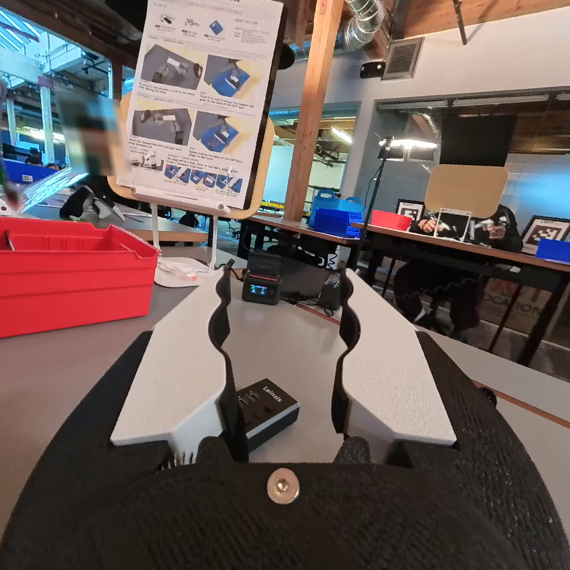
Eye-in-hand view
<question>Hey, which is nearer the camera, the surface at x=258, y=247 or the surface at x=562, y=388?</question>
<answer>The surface at x=562, y=388.</answer>
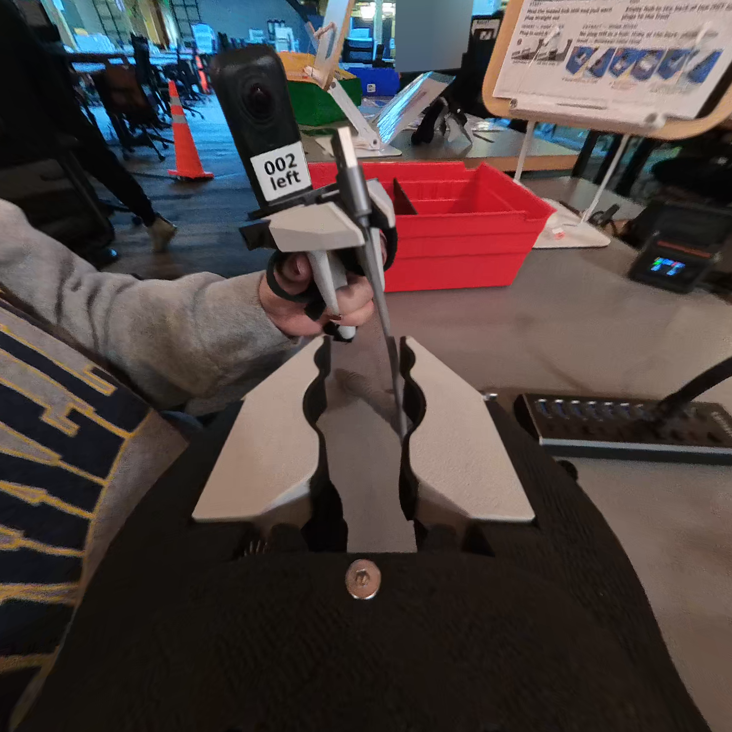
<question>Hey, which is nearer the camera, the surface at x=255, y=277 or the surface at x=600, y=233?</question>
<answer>The surface at x=255, y=277.</answer>
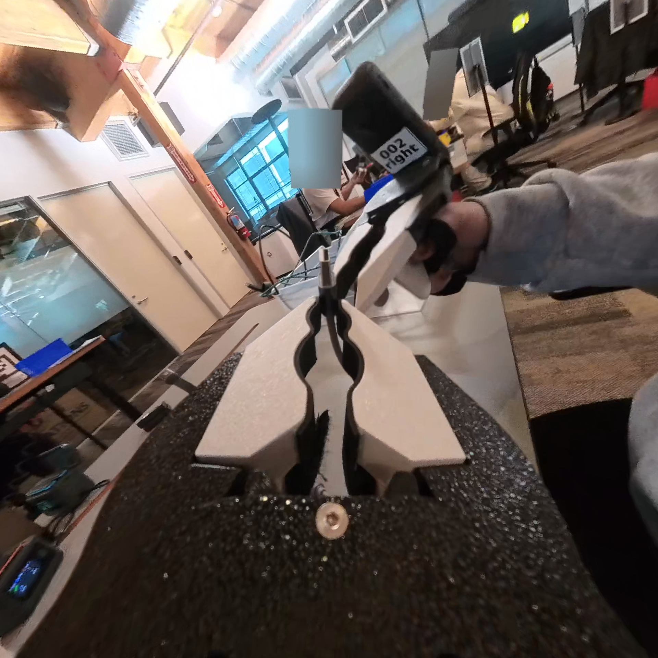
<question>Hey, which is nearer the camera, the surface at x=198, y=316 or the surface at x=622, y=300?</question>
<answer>The surface at x=622, y=300.</answer>
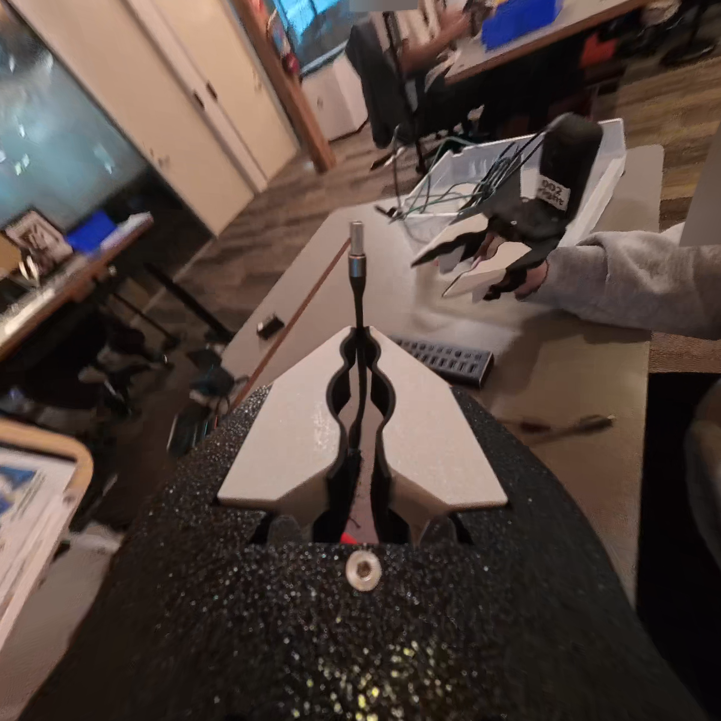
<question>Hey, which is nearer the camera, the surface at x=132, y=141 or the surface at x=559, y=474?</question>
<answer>The surface at x=559, y=474.</answer>
